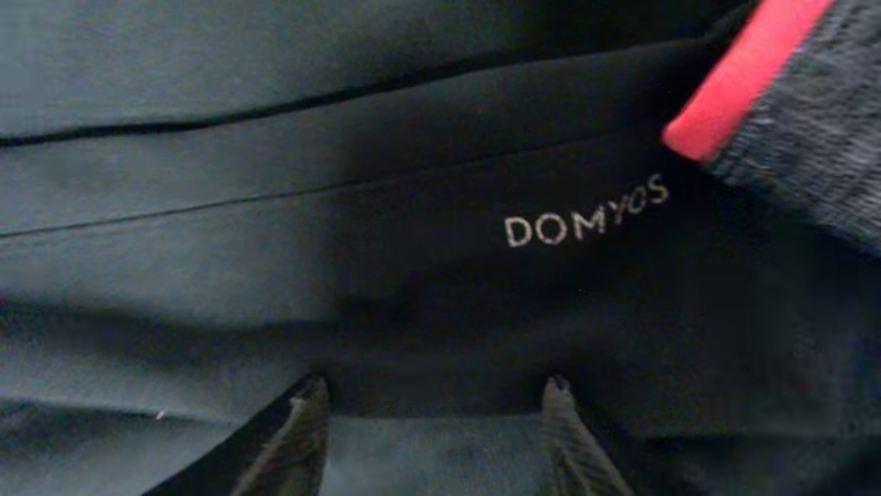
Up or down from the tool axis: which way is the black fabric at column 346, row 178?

up

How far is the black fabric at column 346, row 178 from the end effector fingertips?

53 millimeters

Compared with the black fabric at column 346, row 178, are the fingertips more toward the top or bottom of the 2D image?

bottom

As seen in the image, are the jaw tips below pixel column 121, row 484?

no

